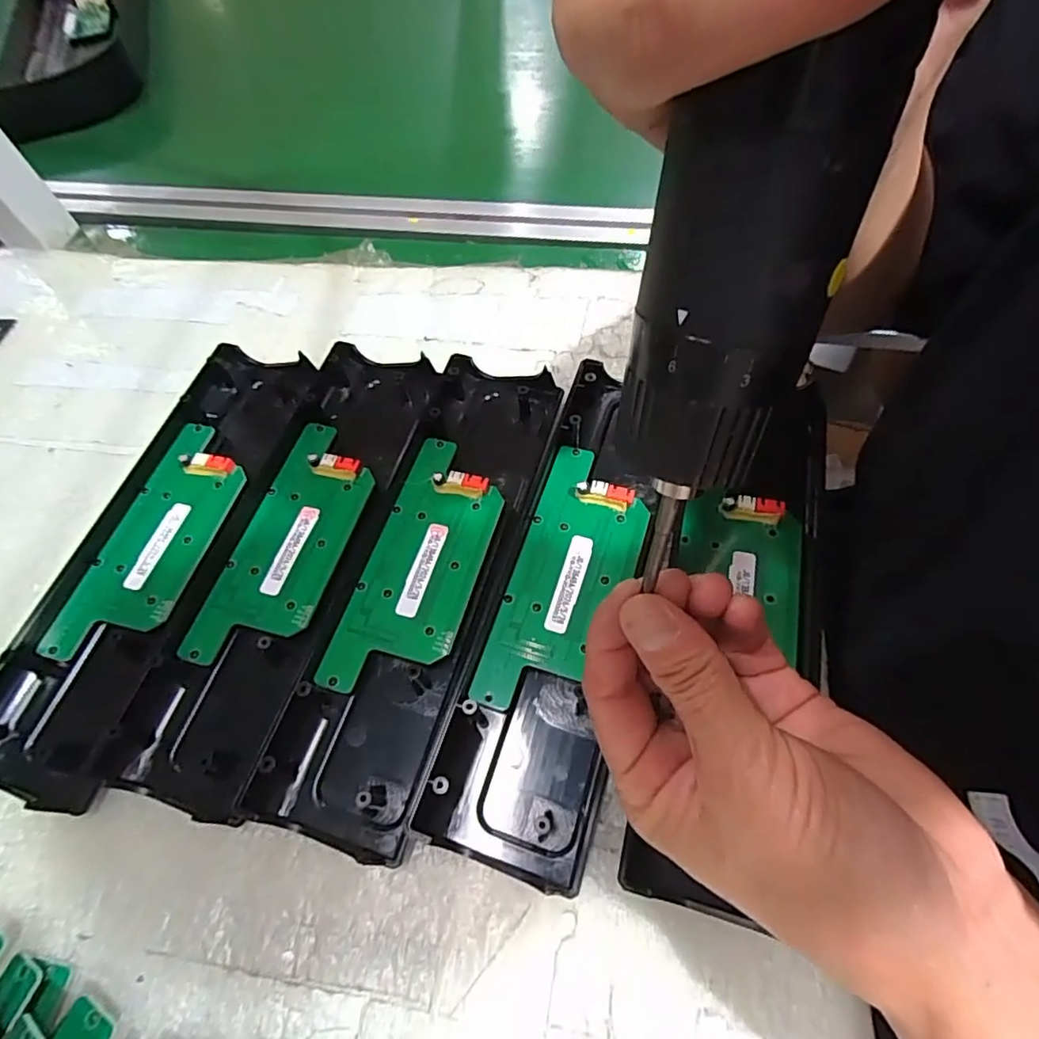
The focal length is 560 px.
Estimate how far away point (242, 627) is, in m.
0.277
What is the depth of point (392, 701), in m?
0.268
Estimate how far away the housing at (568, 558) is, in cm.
26.5
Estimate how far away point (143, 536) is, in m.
0.286
